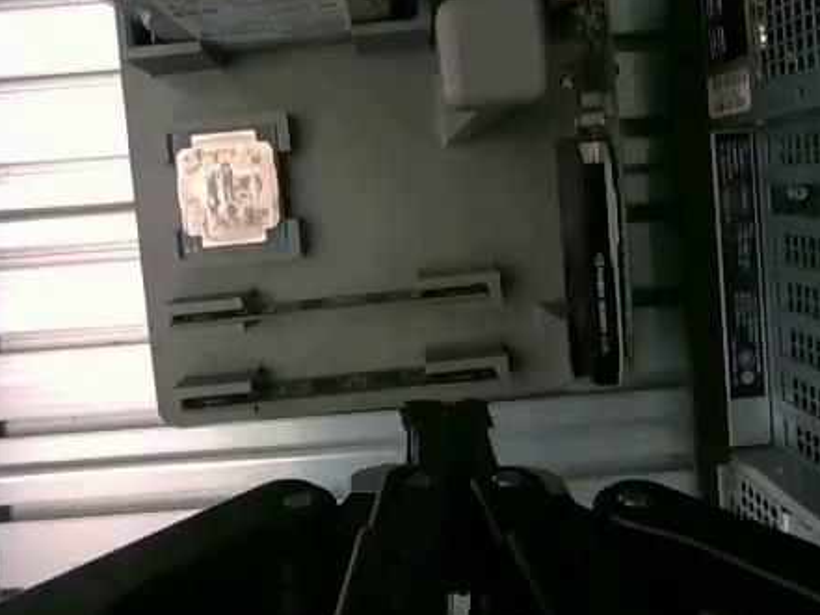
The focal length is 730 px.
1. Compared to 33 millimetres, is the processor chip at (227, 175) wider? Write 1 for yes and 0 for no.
1
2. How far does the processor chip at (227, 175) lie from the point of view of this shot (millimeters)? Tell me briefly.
Estimated at 319 millimetres.
